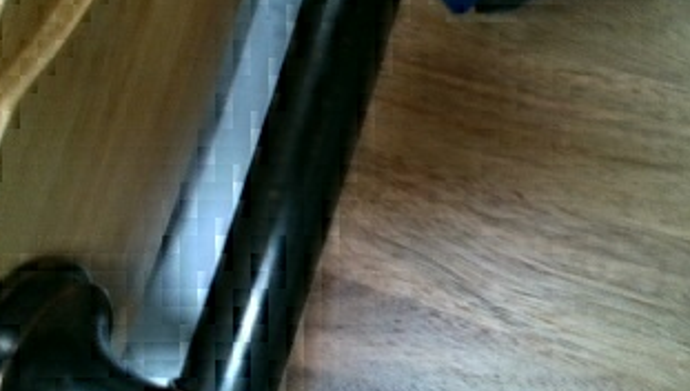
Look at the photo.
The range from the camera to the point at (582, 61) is 21.0 cm.
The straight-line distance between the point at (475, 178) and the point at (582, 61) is 4.9 cm.
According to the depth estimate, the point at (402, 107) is 21.5 cm from the camera.
